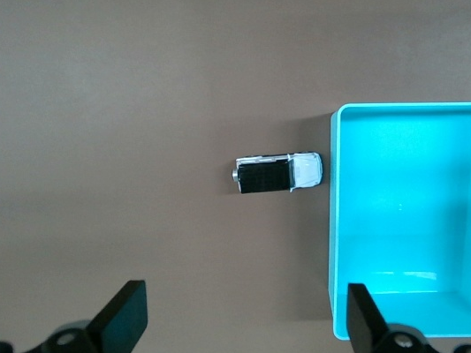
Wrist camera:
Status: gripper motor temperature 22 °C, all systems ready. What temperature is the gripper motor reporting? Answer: 22 °C
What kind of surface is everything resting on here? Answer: Everything rests on a plain, smooth greyish-brown surface.
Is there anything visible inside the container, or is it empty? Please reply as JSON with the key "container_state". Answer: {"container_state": "empty"}
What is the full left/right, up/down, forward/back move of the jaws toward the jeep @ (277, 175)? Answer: 2.0 cm to the right, 0.7 cm up, 33.3 cm forward.
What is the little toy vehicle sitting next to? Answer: It is sitting next to a bright blue container.
